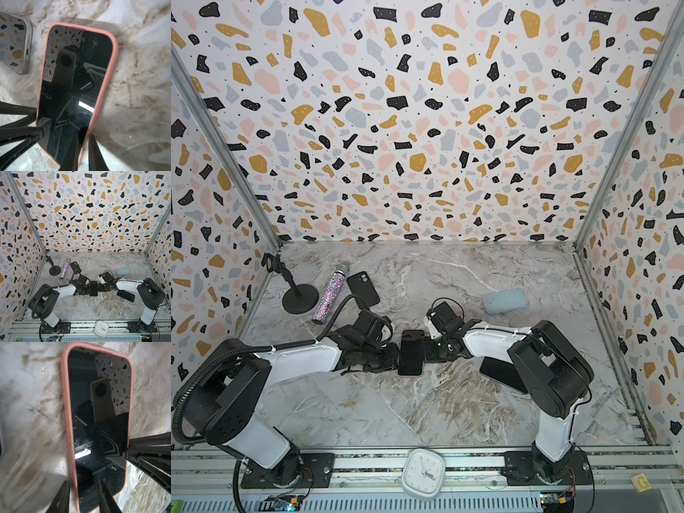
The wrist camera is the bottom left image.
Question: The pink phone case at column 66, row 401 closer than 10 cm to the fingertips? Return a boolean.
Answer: True

